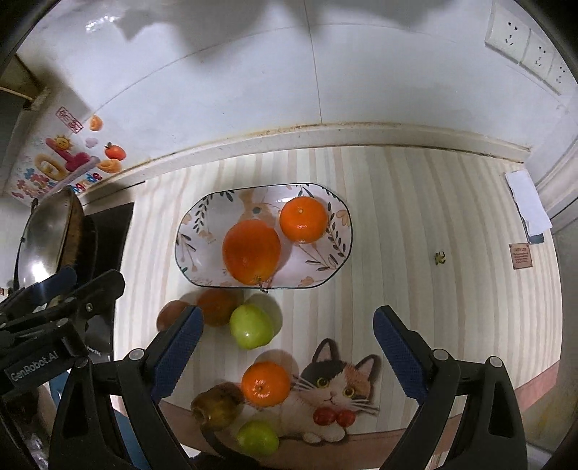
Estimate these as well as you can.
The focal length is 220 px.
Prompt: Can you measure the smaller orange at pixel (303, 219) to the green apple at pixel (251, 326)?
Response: Estimated: 14.9 cm.

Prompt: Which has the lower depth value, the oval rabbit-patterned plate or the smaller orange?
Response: It looks like the smaller orange is nearer.

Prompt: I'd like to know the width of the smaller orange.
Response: About 6.6 cm across.

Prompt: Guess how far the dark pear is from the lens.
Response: 23.0 cm.

